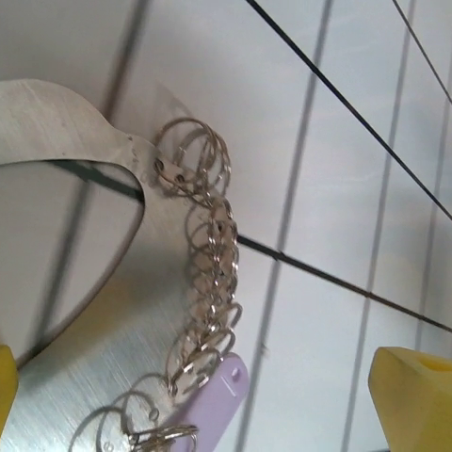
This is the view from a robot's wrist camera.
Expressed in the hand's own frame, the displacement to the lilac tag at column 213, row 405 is 0 in right, 2 in down and 1 in forward.
